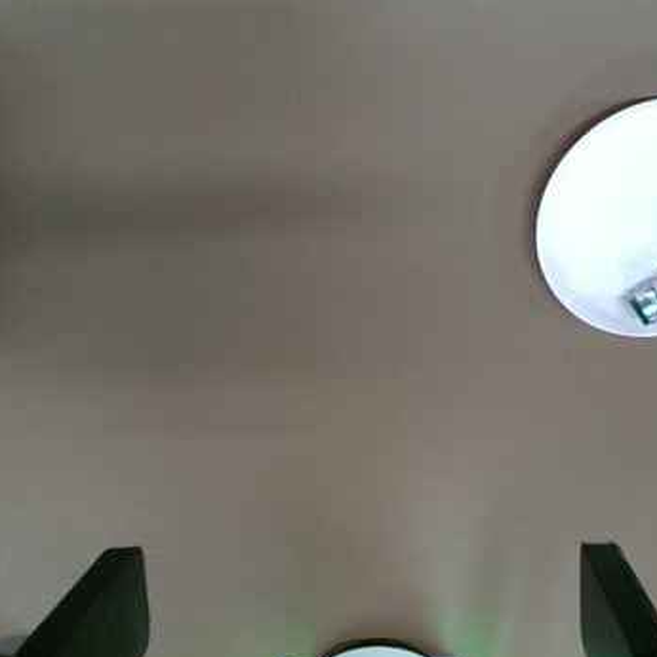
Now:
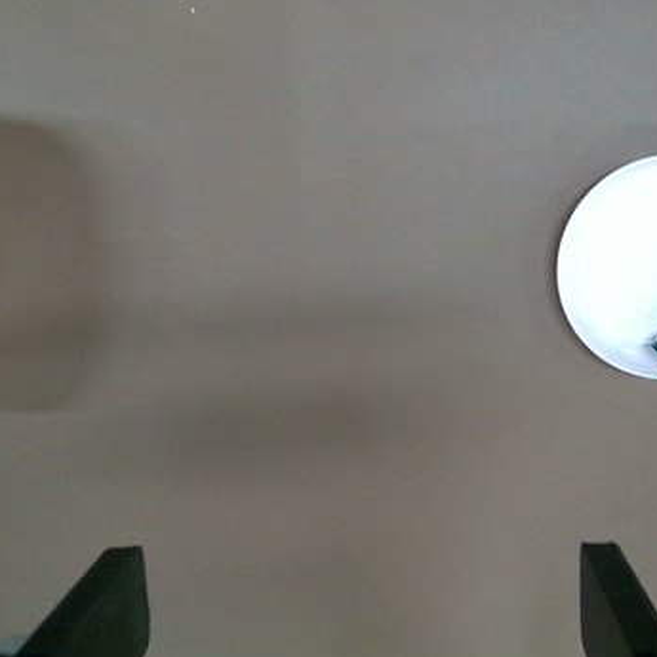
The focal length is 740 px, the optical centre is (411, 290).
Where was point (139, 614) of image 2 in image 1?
on the gripper
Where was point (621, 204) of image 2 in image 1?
[615, 146]
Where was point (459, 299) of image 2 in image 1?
[423, 244]
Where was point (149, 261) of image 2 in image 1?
[52, 191]
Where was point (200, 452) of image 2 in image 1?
[131, 395]
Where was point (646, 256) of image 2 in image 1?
[635, 204]
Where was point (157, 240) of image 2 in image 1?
[59, 167]
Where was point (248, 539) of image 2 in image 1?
[189, 477]
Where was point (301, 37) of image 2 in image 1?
out of view
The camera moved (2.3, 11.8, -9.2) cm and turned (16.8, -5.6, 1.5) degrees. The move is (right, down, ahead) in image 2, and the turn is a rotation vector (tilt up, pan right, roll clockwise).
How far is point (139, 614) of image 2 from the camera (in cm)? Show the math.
Match in image 1: it moves with the camera, so can't triangulate
Estimated depth ≈ 14.7 cm
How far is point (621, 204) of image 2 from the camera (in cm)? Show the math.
Match in image 1: (615, 146)
Lens distortion: small
With the camera's turn undone = (615, 146) rotated by (-16.8, 5.6, -1.5) degrees = (691, 358)
Parallax in y = 358 − 204 = 154 px
Pixels from centre = 358 − 290 = 68 px
Depth = (focal length × move down − pixels from centre × move ahead) ÷ parallax = (740 × 11.8 − 68 × (-9.2)) ÷ 154 = (8732 − (-625.6)) ÷ 154 = 9357.6 ÷ 154 = 60.8 cm
